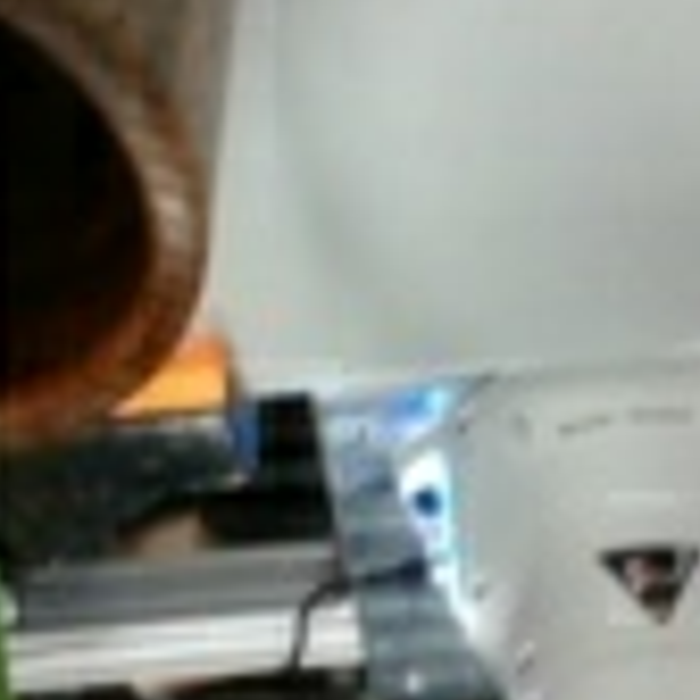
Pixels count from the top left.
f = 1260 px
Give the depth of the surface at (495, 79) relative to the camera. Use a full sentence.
Looking through the camera, the surface at (495, 79) is about 32.7 centimeters away.
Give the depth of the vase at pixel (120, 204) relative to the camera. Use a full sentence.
Looking through the camera, the vase at pixel (120, 204) is about 21.7 centimeters away.
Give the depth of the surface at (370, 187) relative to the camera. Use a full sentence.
Looking through the camera, the surface at (370, 187) is about 35.1 centimeters away.
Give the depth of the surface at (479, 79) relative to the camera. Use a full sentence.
Looking through the camera, the surface at (479, 79) is about 32.8 centimeters away.
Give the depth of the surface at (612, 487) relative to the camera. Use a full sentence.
Looking through the camera, the surface at (612, 487) is about 47.6 centimeters away.
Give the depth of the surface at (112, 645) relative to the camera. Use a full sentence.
Looking through the camera, the surface at (112, 645) is about 72.2 centimeters away.
